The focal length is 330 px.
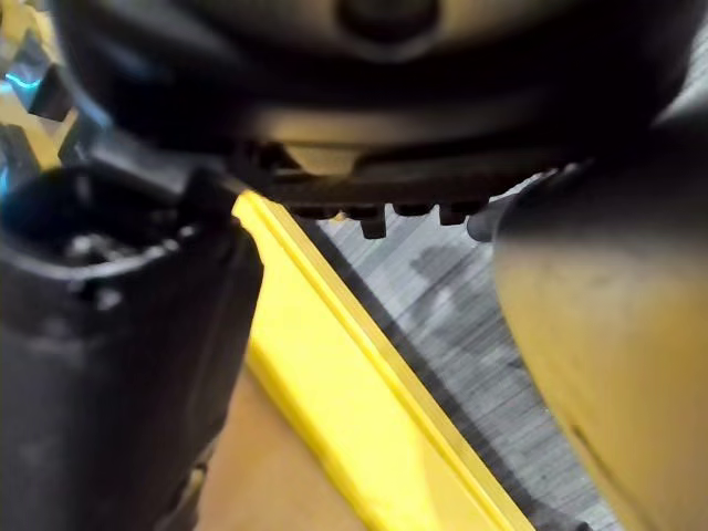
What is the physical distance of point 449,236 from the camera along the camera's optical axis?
0.637 meters

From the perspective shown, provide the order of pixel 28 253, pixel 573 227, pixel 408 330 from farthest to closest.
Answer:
pixel 408 330
pixel 573 227
pixel 28 253

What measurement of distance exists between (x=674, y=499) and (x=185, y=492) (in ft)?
0.345

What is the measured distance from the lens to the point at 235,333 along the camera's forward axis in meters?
0.063

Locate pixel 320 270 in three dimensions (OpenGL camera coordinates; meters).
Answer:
(-0.062, 0.002, -0.502)

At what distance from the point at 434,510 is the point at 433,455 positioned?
8.2 centimetres

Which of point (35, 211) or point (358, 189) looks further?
point (358, 189)

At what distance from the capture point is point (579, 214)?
6.5 centimetres

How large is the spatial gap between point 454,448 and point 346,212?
49.9 cm

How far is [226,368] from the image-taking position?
0.063 m

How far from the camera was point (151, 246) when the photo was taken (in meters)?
0.044

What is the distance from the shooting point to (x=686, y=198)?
0.050 metres

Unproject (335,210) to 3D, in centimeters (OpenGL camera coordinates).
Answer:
(-0.7, 1.7, -9.5)

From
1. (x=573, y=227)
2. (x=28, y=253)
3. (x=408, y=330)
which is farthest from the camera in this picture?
(x=408, y=330)

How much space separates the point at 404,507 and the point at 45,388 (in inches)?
22.18

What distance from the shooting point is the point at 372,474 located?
0.490m

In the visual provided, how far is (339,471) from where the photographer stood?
494 mm

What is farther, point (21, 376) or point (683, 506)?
point (683, 506)

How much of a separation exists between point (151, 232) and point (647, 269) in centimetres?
8.5

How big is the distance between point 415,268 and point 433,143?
2.003 feet

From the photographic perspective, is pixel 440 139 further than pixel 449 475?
No

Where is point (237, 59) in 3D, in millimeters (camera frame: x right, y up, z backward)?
(-15, 26, -40)

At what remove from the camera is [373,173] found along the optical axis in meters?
0.061
